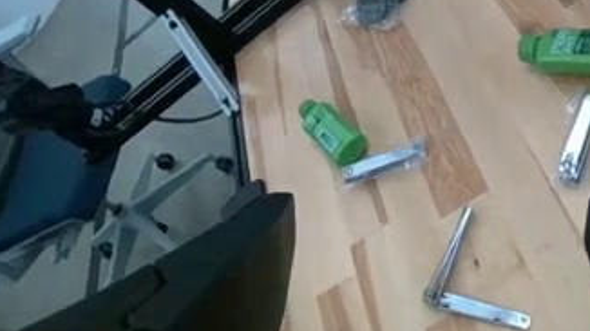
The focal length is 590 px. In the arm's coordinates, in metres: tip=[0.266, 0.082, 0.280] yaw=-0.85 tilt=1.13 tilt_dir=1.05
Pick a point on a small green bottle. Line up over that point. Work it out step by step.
Small green bottle: pixel (339, 138)
Going straight down, the gripper lands: below the image
Offset right in the image ≈ -0.243 m
Offset up in the image ≈ 0.272 m
Image right, in the arm's axes = (cos(yaw), sin(yaw)) = (cos(-0.85), sin(-0.85)) = (0.660, -0.751)
Image up, in the arm's axes = (-sin(yaw), cos(yaw)) = (0.751, 0.660)
Move = offset right × image right + offset up × image up = -0.243 × (0.660, -0.751) + 0.272 × (0.751, 0.660) = (0.044, 0.362) m
Goal = tip + move = (0.266, 0.082) + (0.044, 0.362) = (0.310, 0.444) m
Length of the move = √(0.044² + 0.362²) = 0.365 m
Lined up before the move (within 0.02 m)? 0.365 ≥ 0.02, so no
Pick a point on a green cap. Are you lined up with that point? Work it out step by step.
Green cap: pixel (527, 42)
Going straight down, the gripper lands: below the image
Offset right in the image ≈ -0.051 m
Offset up in the image ≈ 0.296 m
Image right, in the arm's axes = (cos(yaw), sin(yaw)) = (cos(-0.85), sin(-0.85)) = (0.660, -0.751)
Image up, in the arm's axes = (-sin(yaw), cos(yaw)) = (0.751, 0.660)
Move = offset right × image right + offset up × image up = -0.051 × (0.660, -0.751) + 0.296 × (0.751, 0.660) = (0.189, 0.234) m
Goal = tip + move = (0.266, 0.082) + (0.189, 0.234) = (0.455, 0.316) m
Length of the move = √(0.189² + 0.234²) = 0.301 m
Lined up (within 0.02 m)? 0.301 ≥ 0.02, so no
